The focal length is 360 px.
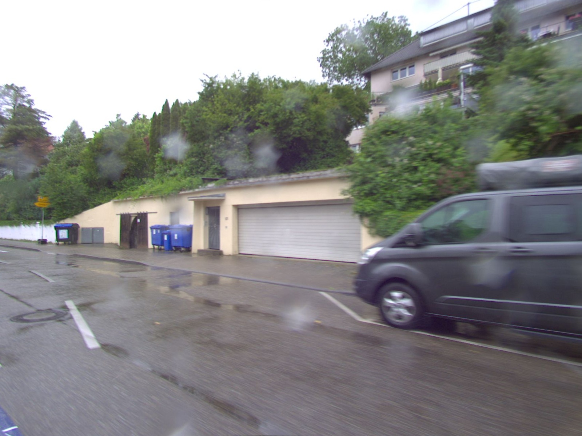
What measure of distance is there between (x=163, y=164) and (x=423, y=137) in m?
19.5

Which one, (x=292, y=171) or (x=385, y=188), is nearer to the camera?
(x=385, y=188)

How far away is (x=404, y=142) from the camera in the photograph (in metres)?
10.9

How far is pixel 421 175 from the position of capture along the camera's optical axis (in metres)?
10.1

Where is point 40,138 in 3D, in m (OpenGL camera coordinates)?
(-34.67, 10.72, -48.04)

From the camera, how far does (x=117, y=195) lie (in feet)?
88.0

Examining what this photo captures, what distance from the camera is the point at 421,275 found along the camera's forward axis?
201 inches

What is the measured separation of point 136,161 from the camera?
1027 inches

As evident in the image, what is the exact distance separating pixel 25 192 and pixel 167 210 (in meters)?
18.6

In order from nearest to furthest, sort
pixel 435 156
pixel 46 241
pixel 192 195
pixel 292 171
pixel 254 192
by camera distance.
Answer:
pixel 435 156 < pixel 254 192 < pixel 192 195 < pixel 292 171 < pixel 46 241

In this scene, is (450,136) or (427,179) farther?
(450,136)

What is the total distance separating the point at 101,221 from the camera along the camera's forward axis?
25239mm

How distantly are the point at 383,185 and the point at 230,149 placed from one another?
1135cm

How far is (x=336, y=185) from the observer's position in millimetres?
12504

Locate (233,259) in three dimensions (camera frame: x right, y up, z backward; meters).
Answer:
(-2.56, -1.80, -15.89)

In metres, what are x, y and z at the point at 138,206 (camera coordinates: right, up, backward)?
(-9.70, 0.69, -22.43)

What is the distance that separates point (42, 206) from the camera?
25456 millimetres

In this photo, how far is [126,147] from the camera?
26672 millimetres

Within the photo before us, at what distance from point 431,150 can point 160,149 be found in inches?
804

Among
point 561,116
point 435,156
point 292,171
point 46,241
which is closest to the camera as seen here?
point 561,116

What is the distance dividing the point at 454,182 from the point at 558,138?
2214mm

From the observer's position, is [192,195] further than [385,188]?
Yes

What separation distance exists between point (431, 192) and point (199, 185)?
38.4ft
